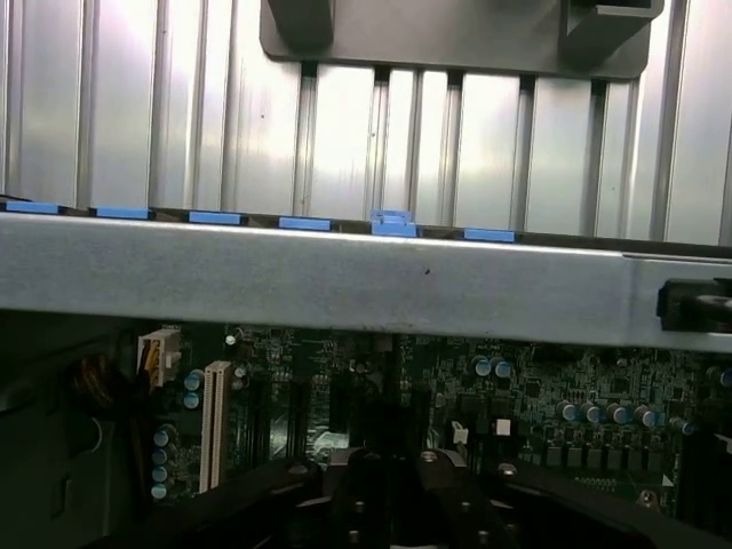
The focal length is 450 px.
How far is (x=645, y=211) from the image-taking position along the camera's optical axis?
245 millimetres

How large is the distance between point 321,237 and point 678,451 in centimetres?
25.0

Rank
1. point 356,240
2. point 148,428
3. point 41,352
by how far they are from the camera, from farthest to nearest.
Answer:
point 148,428 → point 41,352 → point 356,240

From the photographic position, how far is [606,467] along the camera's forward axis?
22.9 cm

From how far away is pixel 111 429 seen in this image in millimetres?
194

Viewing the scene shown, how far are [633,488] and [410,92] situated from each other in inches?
9.47

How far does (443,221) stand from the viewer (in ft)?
0.801

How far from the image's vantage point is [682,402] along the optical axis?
231 millimetres

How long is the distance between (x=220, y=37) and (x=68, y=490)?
0.227m

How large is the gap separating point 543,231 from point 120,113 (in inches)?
9.34

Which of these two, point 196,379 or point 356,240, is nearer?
point 356,240

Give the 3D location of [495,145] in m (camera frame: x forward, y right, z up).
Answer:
(0.244, 0.071, 0.073)

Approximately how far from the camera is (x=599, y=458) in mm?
228

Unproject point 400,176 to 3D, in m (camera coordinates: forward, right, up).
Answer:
(0.244, 0.019, 0.056)

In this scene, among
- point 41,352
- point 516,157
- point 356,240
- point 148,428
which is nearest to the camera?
point 356,240

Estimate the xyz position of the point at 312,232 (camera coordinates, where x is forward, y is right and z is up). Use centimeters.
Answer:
(7.8, -0.9, 0.8)

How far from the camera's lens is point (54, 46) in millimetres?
238

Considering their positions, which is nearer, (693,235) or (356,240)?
(356,240)

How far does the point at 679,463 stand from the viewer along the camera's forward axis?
0.233m

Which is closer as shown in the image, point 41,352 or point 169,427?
point 41,352

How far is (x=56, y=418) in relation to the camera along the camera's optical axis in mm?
166

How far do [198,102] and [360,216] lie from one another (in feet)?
0.351

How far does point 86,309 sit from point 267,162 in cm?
17.8
